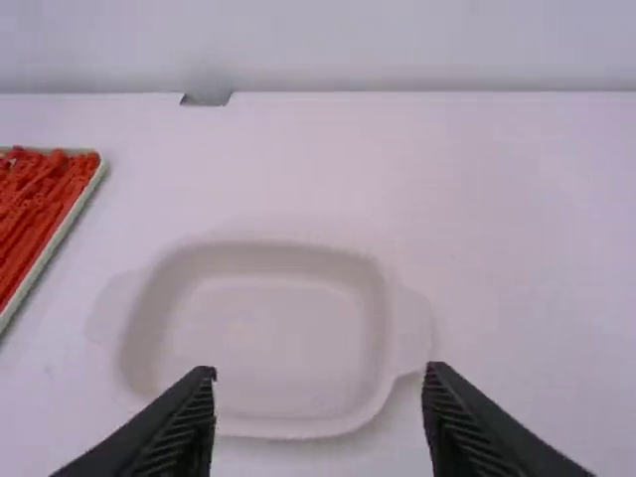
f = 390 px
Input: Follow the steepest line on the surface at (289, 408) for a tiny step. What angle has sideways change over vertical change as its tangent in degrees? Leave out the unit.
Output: 81
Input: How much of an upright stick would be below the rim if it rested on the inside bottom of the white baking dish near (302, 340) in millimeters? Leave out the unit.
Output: 37
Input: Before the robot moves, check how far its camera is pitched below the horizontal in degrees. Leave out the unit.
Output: 52
